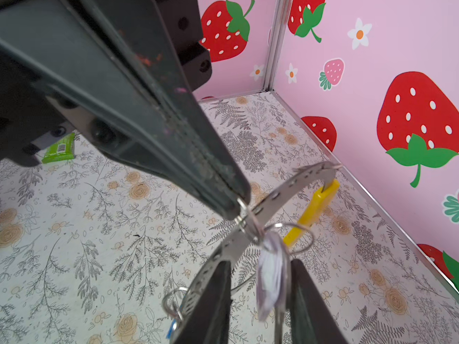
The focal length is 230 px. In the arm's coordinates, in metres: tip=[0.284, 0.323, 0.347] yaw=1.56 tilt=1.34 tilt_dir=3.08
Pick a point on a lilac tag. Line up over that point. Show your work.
Lilac tag: pixel (272, 273)
Where the gripper would land: (257, 275)
Offset right in the image: about 0.005 m
Offset up in the image: about 0.000 m
Image right, in the arm's axes = (cos(yaw), sin(yaw)) = (cos(1.56), sin(1.56)) = (0.011, 1.000)
Image up, in the arm's axes = (-sin(yaw), cos(yaw)) = (-1.000, 0.011)
Move = offset right * image right + offset up * image up = 0.005 * (0.011, 1.000) + 0.000 * (-1.000, 0.011) = (0.000, 0.005) m
New position = tip + move = (0.284, 0.323) + (0.000, 0.005) = (0.284, 0.328) m
Distance to move = sqrt(0.000^2 + 0.005^2) = 0.005 m
Lined up before moving (within 0.02 m)? 0.005 < 0.02, so yes
